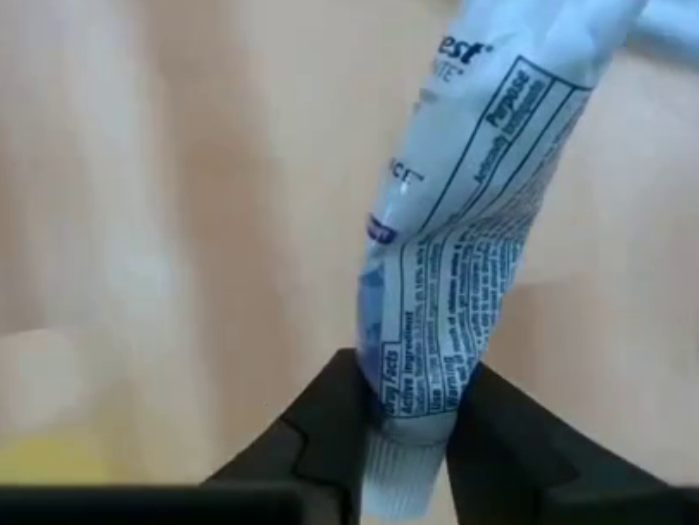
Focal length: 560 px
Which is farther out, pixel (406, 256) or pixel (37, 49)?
pixel (37, 49)
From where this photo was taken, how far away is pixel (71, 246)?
20.4 centimetres
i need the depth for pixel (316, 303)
18.4 centimetres
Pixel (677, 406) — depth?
16.2 centimetres
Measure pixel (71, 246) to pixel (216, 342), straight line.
6.6 centimetres
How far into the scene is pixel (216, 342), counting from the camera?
19.4 centimetres
